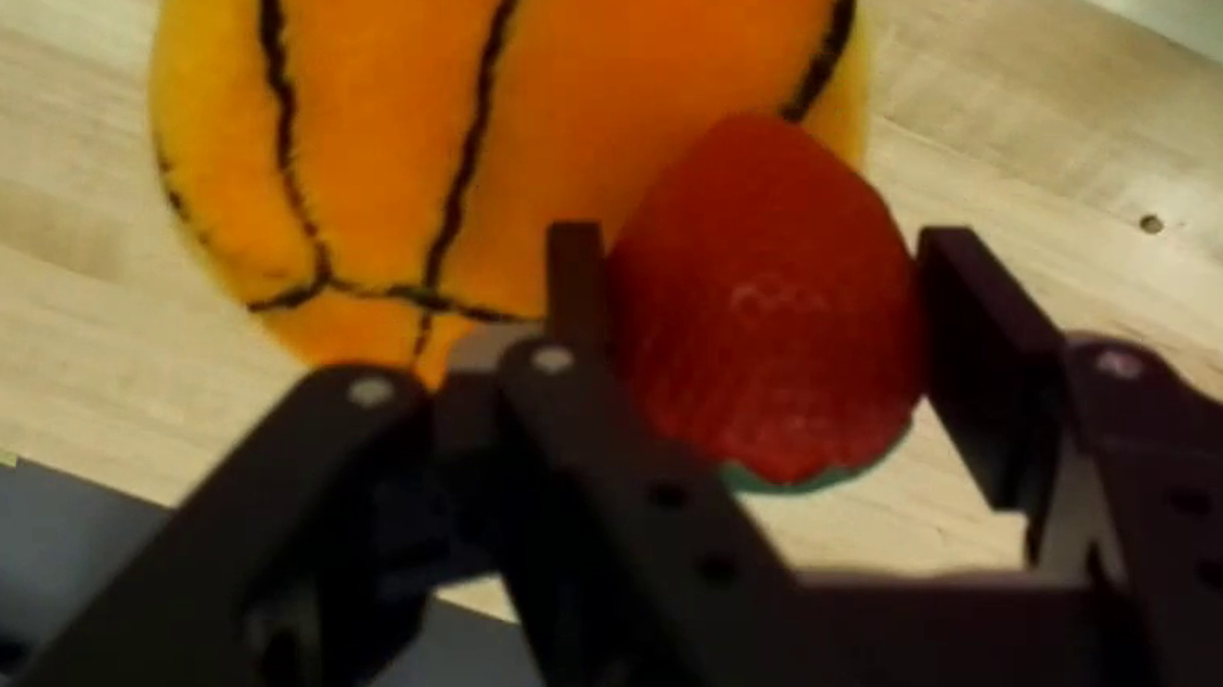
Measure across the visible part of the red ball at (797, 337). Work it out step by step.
Real span ≈ 4.4 cm
Edge pixels: (642, 200), (904, 432)
Span in the image = √((904 - 642)² + (432 - 200)²) = 350 px
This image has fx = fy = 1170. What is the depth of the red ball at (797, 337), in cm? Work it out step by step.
Distance from the camera = focal length × real span / span in the image = 1170 × 4.4 / 350 = 14.7 cm
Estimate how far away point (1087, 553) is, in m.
0.10
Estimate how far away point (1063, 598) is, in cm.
9.3
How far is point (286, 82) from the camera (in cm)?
17.3
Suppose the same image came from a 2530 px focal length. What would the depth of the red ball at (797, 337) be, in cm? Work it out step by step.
Distance from the camera = focal length × real span / span in the image = 2530 × 4.4 / 350 = 31.8 cm
